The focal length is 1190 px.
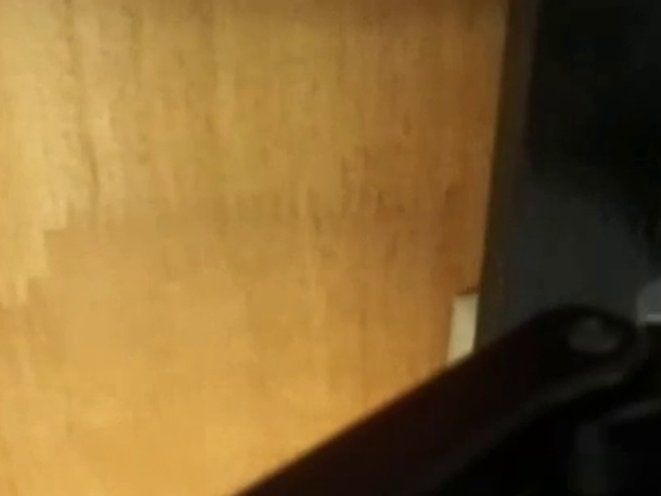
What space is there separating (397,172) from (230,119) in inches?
1.25

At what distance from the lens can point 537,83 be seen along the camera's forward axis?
0.15m

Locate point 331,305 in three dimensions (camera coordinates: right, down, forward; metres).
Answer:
(0.001, 0.011, 0.240)

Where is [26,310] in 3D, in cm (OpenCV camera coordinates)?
(-5.5, 1.1, 23.7)

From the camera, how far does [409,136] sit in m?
0.22

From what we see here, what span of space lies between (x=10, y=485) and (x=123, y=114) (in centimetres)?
9.1

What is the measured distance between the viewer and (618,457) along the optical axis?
0.397ft

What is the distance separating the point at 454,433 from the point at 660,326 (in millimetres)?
37

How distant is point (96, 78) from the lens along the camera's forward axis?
0.21m

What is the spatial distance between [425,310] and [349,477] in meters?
0.14

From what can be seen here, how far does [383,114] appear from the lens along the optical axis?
0.21 metres

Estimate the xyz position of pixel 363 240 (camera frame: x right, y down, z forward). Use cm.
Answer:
(0.7, -0.2, 23.1)

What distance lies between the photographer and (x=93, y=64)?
207 mm

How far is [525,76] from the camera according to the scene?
0.493 ft

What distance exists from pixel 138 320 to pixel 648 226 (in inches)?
4.42

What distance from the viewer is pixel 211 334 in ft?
0.80

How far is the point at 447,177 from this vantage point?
0.732 ft
